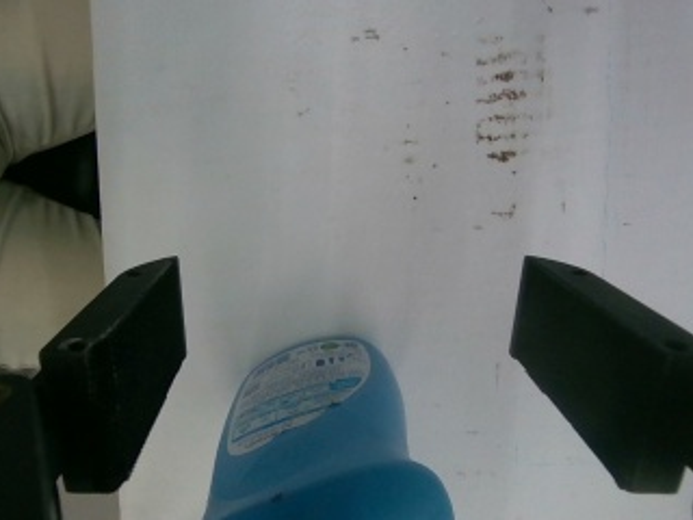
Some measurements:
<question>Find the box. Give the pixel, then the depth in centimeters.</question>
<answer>Not in view.</answer>
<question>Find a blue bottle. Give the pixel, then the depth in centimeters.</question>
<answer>(323, 434), 16.6cm</answer>
